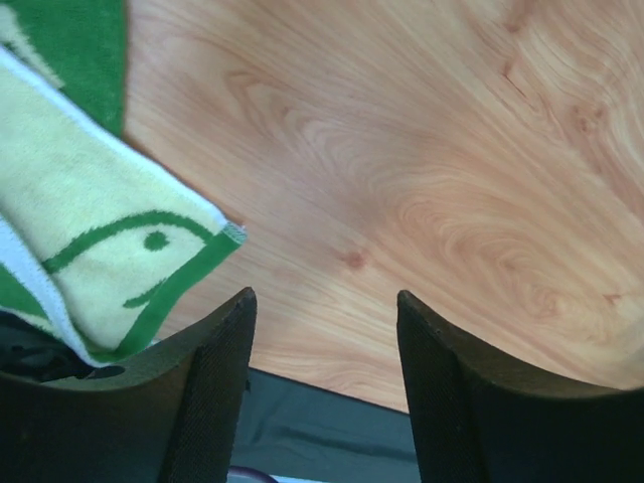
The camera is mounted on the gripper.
What's the camera's distance to the point at (62, 36)? A rough figure will do. Say it as you would aloud.
=> One hundred fifty-four millimetres.
Tell me whether the point at (106, 252) is closer to the camera than the point at (7, 168). Answer yes or no.
=> No.
I want to know how far the point at (106, 252) is from the point at (536, 190). A rough figure will do. Say it as you would aloud.
=> Two hundred sixty-six millimetres.
